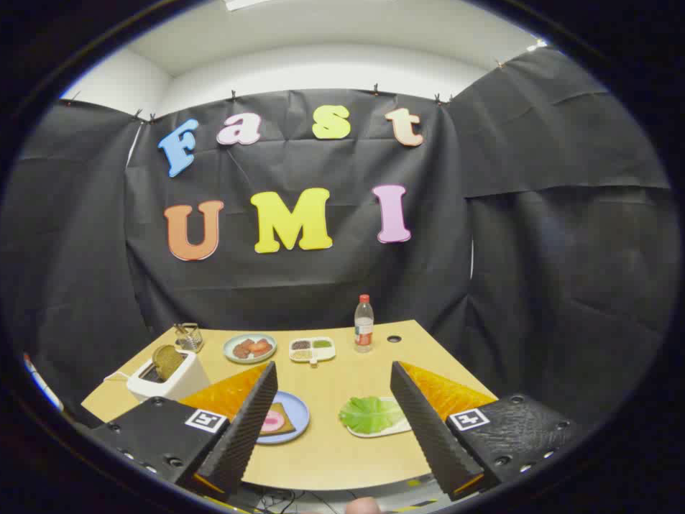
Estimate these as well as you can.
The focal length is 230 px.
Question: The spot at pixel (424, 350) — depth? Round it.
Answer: Looks like 70 centimetres.

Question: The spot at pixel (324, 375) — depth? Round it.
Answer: Looks like 60 centimetres.

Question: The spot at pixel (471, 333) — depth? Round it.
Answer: Looks like 104 centimetres.

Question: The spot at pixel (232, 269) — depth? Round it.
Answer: Looks like 99 centimetres.

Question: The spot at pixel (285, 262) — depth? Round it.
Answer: Looks like 103 centimetres.

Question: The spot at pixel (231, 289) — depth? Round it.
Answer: Looks like 98 centimetres.

